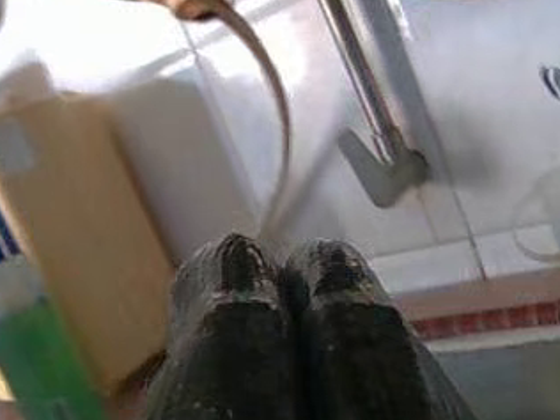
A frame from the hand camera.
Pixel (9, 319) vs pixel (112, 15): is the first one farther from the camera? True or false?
False
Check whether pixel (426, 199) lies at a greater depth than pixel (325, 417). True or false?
True
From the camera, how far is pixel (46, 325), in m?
0.549 m
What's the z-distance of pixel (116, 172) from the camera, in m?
0.706 m
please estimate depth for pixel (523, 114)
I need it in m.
0.539 m
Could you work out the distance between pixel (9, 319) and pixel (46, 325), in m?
0.030 m
